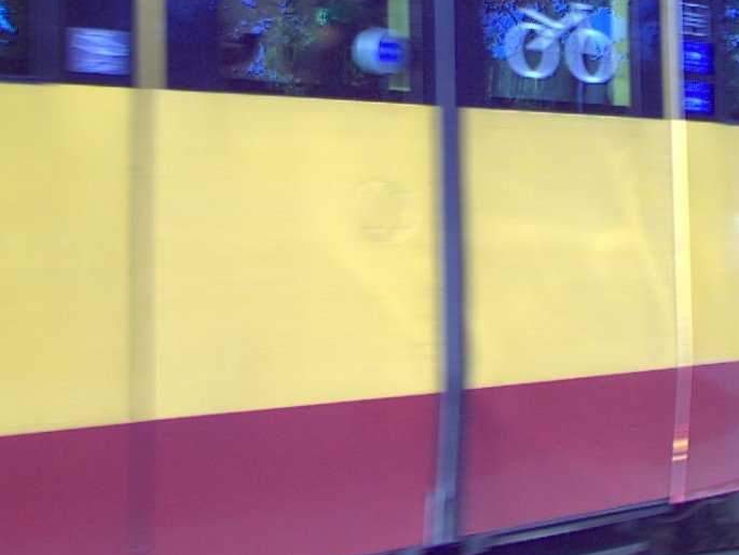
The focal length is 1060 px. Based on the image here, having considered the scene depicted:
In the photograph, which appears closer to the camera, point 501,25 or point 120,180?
point 120,180

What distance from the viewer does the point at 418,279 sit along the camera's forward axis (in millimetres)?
2517

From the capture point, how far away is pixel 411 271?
251cm

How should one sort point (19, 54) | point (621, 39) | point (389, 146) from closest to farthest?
point (19, 54) < point (389, 146) < point (621, 39)

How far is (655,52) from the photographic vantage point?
114 inches

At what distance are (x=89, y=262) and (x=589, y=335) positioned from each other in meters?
1.33

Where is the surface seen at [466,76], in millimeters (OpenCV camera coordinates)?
(242, -482, 2610)

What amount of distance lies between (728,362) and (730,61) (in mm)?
845

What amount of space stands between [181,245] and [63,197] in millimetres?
263

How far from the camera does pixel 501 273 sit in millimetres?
2673

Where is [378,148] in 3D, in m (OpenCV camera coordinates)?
(0.02, -0.29, 2.45)

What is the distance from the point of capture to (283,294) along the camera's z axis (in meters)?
2.34

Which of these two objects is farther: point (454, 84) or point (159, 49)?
point (454, 84)

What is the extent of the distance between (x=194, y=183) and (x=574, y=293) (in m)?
1.08

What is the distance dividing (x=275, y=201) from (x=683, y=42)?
1349 mm

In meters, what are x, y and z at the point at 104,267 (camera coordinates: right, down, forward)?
(-0.53, -0.02, 2.12)

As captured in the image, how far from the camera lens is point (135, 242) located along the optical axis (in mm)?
2163

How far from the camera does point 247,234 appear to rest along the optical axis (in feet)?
7.49

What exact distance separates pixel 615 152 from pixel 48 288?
5.01 feet

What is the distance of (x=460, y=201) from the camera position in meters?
2.59

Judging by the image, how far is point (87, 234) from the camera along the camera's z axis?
6.92ft

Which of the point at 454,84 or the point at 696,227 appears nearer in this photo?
the point at 454,84

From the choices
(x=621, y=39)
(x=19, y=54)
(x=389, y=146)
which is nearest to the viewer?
(x=19, y=54)
